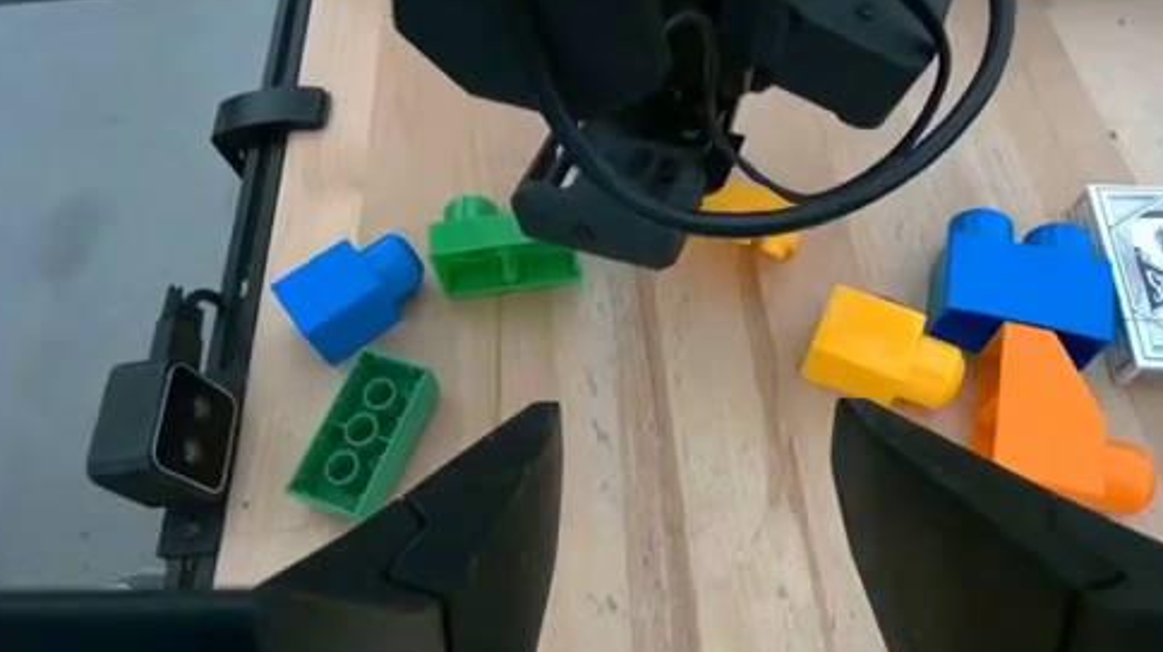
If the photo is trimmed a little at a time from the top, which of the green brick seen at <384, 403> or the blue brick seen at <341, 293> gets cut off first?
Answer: The blue brick
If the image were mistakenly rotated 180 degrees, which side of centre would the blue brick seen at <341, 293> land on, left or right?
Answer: Right
